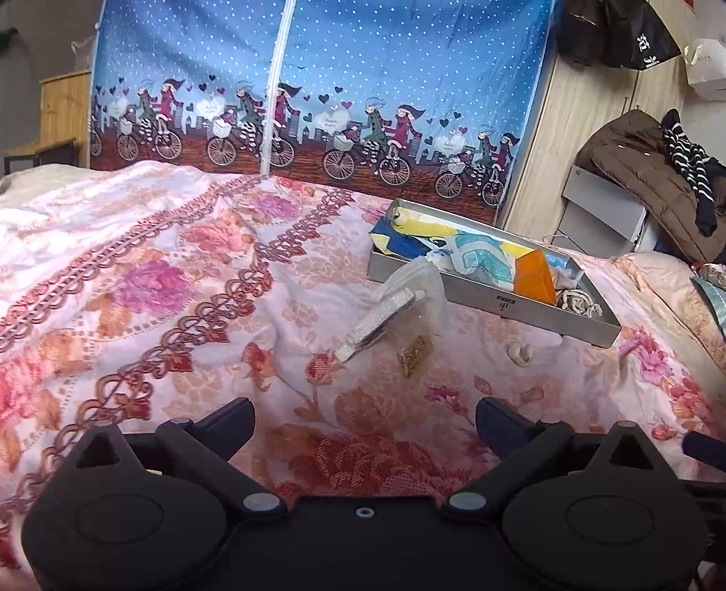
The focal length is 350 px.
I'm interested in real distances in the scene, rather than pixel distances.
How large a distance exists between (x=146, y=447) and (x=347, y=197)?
62.3 cm

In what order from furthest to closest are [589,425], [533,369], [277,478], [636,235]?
1. [636,235]
2. [533,369]
3. [589,425]
4. [277,478]

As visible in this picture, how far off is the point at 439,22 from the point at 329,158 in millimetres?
585

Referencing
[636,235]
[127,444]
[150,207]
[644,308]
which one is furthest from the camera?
[636,235]

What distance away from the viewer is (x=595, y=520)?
4.3 centimetres

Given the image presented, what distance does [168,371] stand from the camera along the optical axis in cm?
22.4

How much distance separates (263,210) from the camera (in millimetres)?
531

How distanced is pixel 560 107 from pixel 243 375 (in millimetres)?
1329

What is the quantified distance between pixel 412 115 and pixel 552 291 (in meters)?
0.82

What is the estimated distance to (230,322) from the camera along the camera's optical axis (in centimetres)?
28.8

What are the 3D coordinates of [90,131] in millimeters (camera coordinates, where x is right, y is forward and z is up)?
(-1064, 949, 664)

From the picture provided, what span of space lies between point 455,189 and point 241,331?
3.444ft

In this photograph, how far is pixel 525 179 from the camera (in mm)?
1151

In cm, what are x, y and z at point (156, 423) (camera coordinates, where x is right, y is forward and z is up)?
(-13.4, 18.7, -8.0)

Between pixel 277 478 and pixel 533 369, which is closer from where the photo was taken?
pixel 277 478

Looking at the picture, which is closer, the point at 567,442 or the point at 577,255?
the point at 567,442

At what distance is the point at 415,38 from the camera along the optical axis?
2.830ft

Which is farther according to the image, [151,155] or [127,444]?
[151,155]

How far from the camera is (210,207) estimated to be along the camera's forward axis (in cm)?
48.0

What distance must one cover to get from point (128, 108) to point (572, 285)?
1389mm

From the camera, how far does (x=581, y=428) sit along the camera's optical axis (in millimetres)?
267

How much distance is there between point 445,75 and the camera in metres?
0.94

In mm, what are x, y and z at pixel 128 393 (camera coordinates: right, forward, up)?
(-164, 199, -66)
